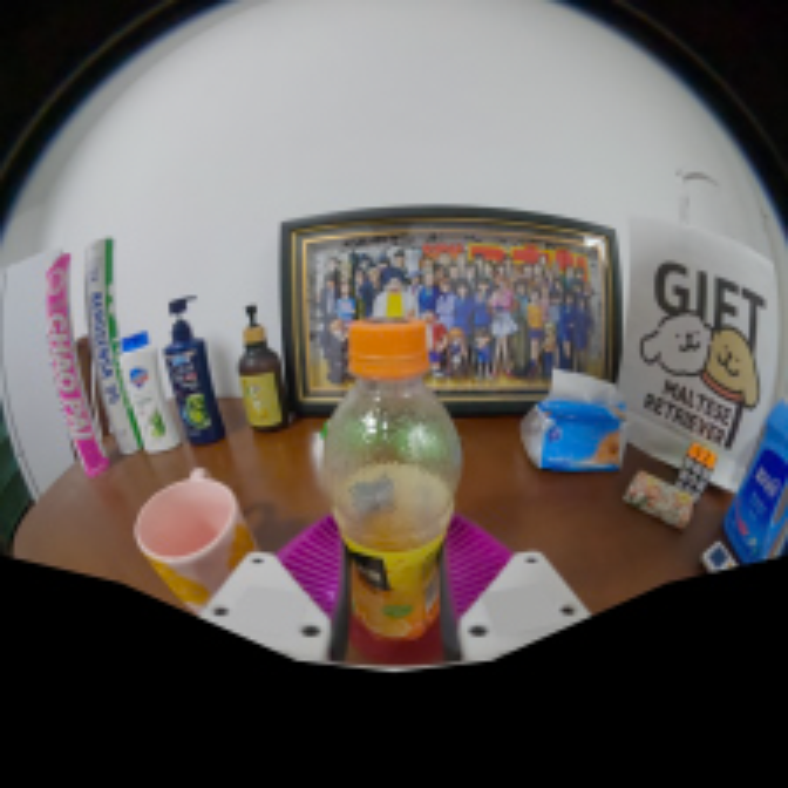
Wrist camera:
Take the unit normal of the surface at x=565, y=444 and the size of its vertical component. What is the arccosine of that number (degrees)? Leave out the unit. 66
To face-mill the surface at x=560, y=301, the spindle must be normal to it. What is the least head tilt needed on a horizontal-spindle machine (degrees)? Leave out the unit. 10
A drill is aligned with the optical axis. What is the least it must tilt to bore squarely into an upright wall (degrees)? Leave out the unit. 21
